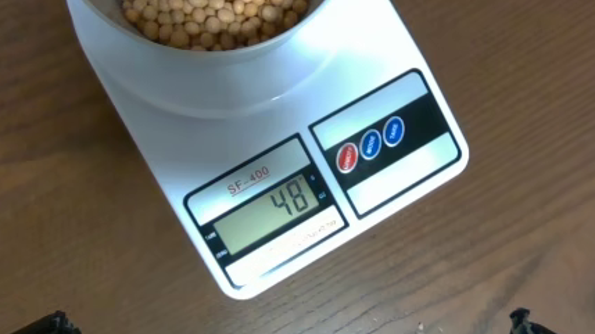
The point at column 436, row 31 is how far from the camera? A rough figure will do. Answer in a sentence. It's 27 cm away.
In this picture, how far from the camera is the point at column 291, row 43? A rough figure will do. Answer in a sentence. It's about 21 cm away.
What is the distance between the camera and the point at column 229, row 277? A rough figure will do. Answer in a sentence. I'd estimate 22 cm.
Compare the point at column 240, row 209 with the point at column 469, row 124: which one is closer to the camera? Answer in a sentence. The point at column 240, row 209 is nearer the lens.
